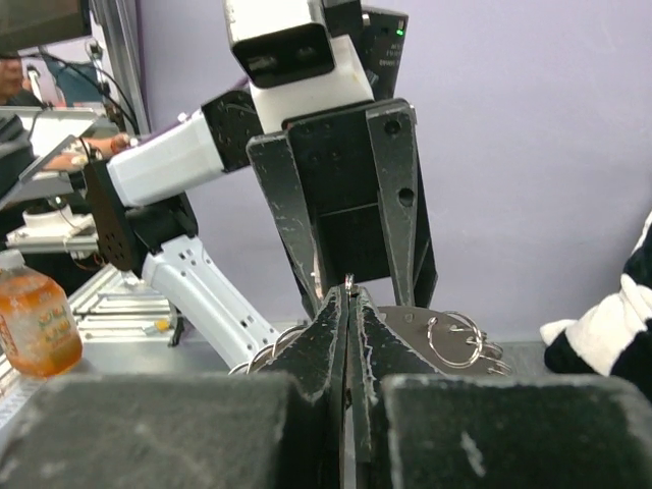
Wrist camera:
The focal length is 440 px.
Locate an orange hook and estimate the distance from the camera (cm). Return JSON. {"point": null, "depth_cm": null}
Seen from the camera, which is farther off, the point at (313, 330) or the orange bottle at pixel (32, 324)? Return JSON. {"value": "orange bottle at pixel (32, 324)"}
